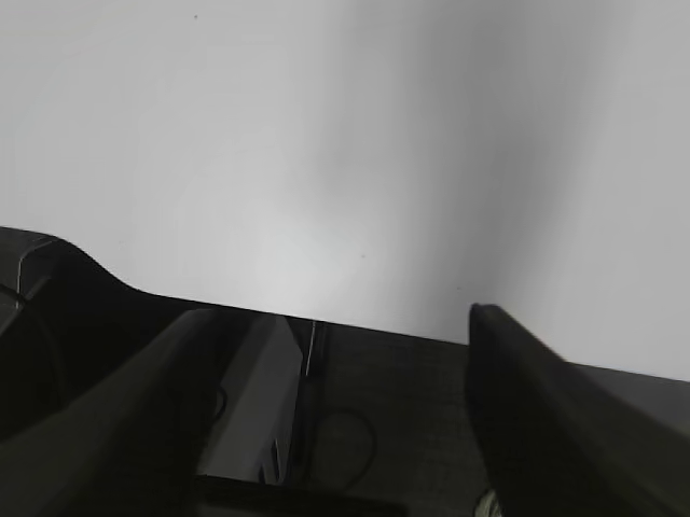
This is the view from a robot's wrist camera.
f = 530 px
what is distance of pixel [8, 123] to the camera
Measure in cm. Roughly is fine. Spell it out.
twenty-nine centimetres
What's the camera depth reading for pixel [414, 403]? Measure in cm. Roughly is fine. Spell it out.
one hundred thirteen centimetres
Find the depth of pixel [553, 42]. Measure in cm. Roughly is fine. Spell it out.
twenty-six centimetres
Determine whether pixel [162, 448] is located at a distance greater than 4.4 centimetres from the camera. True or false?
true
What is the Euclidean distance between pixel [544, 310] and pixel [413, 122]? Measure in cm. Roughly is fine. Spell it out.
thirteen centimetres
